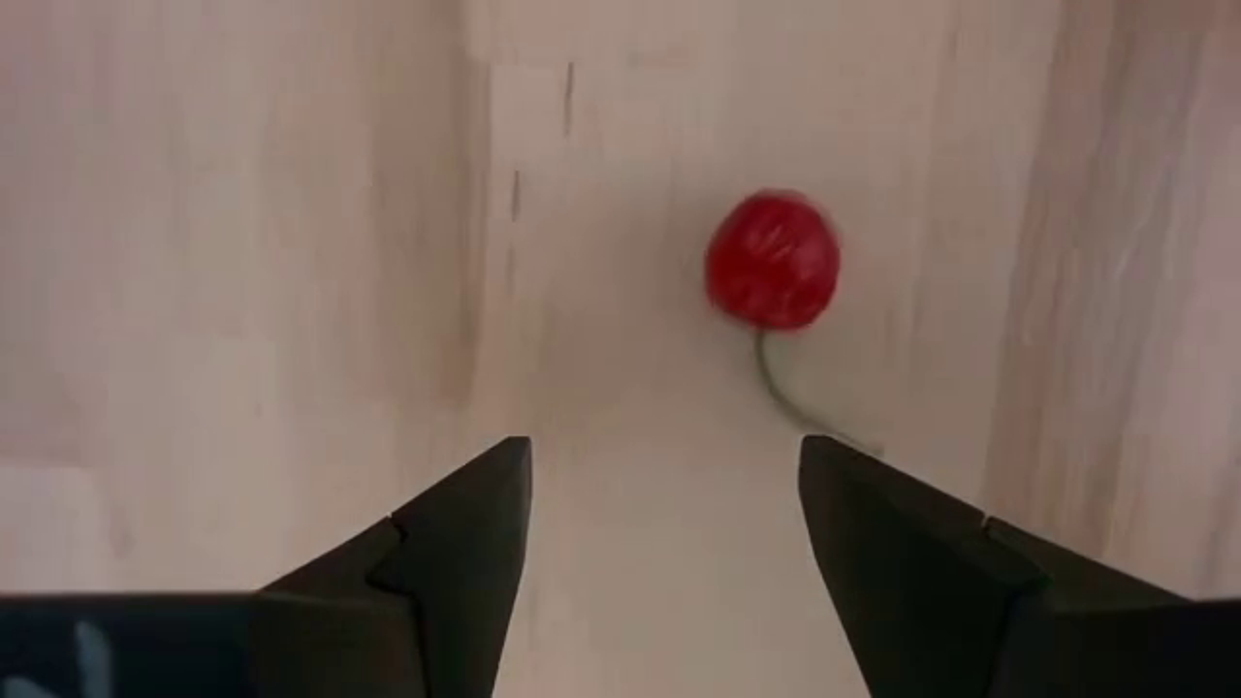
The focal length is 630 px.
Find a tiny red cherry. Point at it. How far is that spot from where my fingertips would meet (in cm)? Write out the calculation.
Where the fingertips would meet: at (678, 460), depth ≈ 10.9 cm
Tiny red cherry: at (770, 260), depth ≈ 11.3 cm
Forward = object depth − fingertip depth = 11.3 − 10.9 = 0.4 cm
Right of the fingertips ≈ 1.7 cm
Down from the fingertips ≈ -3.5 cm
Total distance = √(forward² + right² + down²) = √(0.4² + 1.7² + (-3.5)²) = 3.9 cm
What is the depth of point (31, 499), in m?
0.15
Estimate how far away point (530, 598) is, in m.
0.15
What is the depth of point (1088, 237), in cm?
12.7
